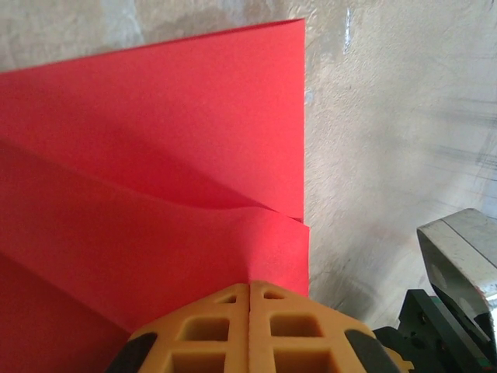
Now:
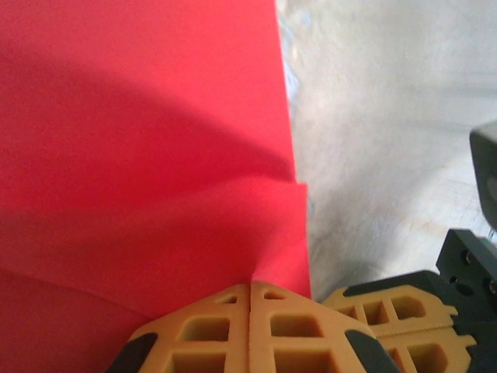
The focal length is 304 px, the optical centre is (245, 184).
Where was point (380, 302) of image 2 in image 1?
hidden
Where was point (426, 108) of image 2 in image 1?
[412, 153]
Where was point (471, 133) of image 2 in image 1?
moved
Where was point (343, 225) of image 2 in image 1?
[332, 266]
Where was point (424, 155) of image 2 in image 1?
[408, 194]
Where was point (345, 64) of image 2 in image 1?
[341, 127]
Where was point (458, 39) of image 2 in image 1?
[442, 90]
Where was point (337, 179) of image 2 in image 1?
[328, 226]
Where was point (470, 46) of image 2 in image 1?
[453, 94]
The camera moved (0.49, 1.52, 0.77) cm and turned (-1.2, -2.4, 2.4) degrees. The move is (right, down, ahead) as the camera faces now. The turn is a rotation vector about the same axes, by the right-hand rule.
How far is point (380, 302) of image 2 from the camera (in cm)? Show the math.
Same point in image 1: hidden, so can't triangulate
Estimated depth ≈ 11.9 cm
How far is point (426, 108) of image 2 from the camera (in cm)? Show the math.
Same point in image 1: (412, 153)
Lens distortion: small
Without the rotation = (412, 153) rotated by (1.2, 2.4, -2.4) degrees = (428, 138)
Shift in y = 138 - 108 = 30 px
Pixels from centre = 138 - 184 = -46 px
Depth = (focal length * move down - pixels from centre * move ahead) / shift = (304 * 1.52 - (-46) * 0.77) / 30 = (462.08 - (-35.42)) / 30 = 497.5 / 30 = 16.6 cm
